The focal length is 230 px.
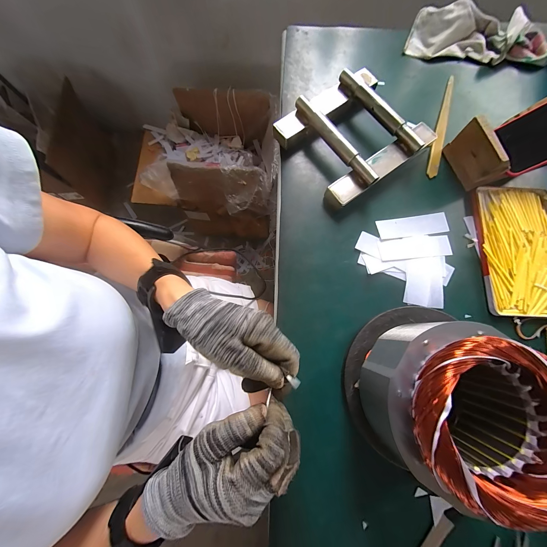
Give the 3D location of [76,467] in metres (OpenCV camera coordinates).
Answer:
(-0.162, 0.160, 0.192)

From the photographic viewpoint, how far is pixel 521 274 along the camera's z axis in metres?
0.34

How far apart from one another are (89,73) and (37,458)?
149.9 centimetres

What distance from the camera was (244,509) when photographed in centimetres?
17.1

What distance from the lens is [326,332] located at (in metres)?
0.33

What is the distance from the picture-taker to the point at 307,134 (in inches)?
15.11

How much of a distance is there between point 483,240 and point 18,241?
1.829ft

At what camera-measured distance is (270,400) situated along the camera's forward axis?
0.21m

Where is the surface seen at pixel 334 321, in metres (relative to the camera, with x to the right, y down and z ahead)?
(0.087, 0.069, 0.332)

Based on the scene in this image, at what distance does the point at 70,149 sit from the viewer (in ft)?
3.19

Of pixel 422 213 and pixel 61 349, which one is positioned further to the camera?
pixel 422 213

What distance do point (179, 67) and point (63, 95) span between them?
465 millimetres

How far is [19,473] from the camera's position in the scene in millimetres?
155

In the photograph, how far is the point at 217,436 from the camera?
197 mm

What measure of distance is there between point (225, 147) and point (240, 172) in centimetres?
27.9

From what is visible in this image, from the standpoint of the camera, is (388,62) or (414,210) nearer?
(414,210)

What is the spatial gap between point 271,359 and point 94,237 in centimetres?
25.8

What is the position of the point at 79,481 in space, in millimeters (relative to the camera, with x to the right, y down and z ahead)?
(-163, 175, 196)

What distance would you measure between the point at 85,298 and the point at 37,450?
0.11 m

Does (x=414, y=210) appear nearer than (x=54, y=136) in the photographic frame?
Yes

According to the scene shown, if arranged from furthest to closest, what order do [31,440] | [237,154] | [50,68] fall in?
1. [50,68]
2. [237,154]
3. [31,440]

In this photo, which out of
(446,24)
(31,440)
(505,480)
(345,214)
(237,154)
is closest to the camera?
(31,440)

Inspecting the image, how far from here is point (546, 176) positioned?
1.266 ft
